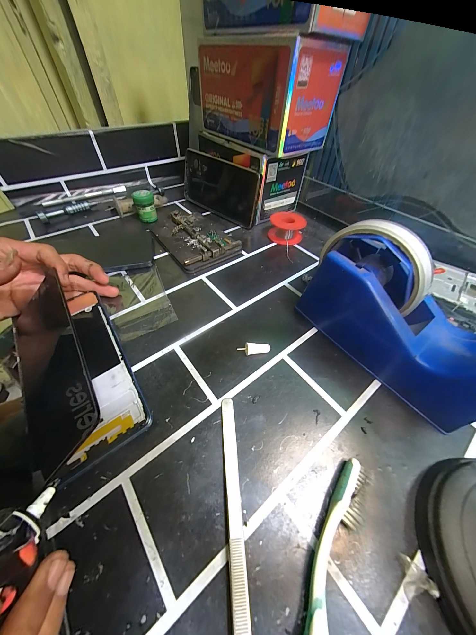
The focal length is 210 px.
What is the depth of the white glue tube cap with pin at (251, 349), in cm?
20.1
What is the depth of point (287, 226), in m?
0.312
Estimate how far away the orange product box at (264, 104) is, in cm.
30.4
